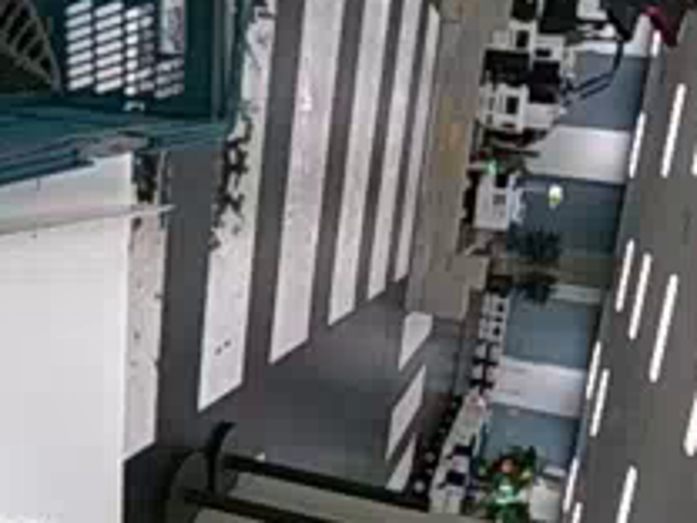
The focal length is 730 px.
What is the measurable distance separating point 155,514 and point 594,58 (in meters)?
12.81

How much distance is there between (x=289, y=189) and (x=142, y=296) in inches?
50.22

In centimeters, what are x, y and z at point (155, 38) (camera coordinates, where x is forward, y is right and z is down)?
(55.3, -14.5, -16.7)

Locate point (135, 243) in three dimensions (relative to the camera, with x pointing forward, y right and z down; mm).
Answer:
(2144, -631, -53)

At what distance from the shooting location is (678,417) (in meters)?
6.89

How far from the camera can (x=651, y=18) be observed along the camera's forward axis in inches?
237.40

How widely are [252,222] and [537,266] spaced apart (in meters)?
11.36

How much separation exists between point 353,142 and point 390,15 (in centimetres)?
93.2

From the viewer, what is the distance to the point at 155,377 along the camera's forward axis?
2.38 m

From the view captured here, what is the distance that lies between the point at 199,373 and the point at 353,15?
85.36 inches

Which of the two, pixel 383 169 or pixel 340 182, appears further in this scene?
pixel 383 169

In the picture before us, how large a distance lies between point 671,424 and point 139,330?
638.6 cm

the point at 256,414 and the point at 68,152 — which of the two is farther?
the point at 256,414

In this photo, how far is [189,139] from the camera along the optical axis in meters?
0.49

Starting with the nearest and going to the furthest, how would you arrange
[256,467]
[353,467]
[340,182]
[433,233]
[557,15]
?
[256,467]
[340,182]
[353,467]
[433,233]
[557,15]

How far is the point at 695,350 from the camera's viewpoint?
22.306 feet

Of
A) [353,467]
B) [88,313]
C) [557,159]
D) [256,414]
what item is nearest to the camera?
[88,313]

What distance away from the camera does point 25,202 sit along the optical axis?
57.8cm

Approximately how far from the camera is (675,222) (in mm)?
8969

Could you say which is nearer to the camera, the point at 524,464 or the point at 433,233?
the point at 433,233

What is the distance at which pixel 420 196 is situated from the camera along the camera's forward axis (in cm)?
673.6

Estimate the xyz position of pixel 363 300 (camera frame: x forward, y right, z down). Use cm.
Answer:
(516.2, 10.2, 28.0)

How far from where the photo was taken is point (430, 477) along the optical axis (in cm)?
941.1
